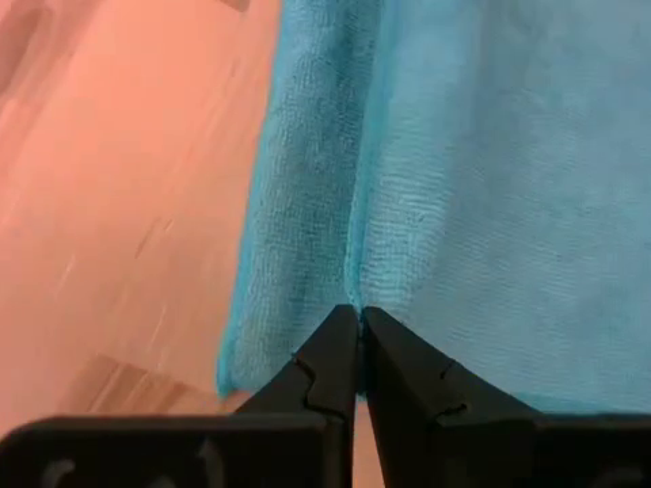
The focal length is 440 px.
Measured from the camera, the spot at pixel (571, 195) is 7.0 inches away.
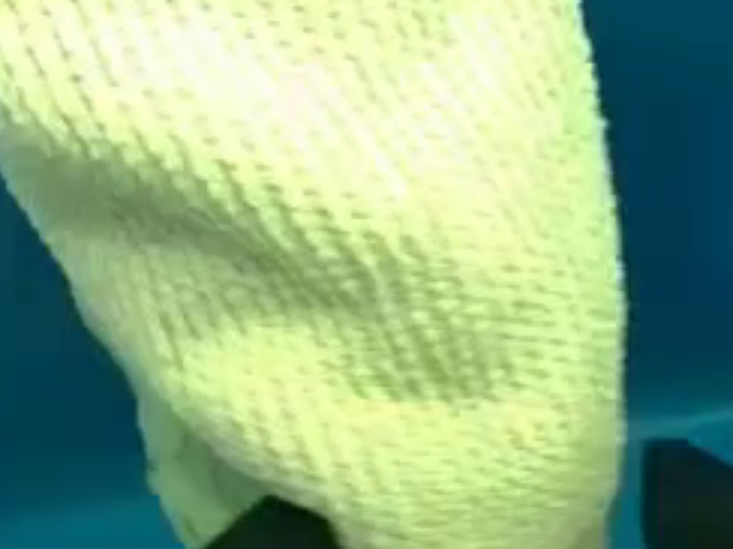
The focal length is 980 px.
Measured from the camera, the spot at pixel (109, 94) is 2.9 inches away.
